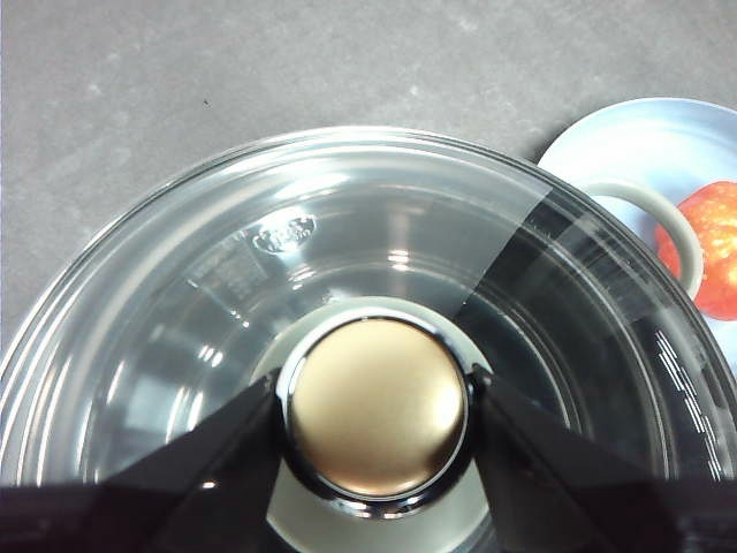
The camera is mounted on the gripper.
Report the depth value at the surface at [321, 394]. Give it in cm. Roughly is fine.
~11 cm
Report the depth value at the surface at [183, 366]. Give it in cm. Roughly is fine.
~20 cm
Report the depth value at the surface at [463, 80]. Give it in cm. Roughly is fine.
~41 cm
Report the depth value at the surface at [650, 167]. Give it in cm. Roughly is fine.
~37 cm
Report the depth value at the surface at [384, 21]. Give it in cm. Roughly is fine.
~43 cm
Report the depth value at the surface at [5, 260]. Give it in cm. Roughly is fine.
~37 cm
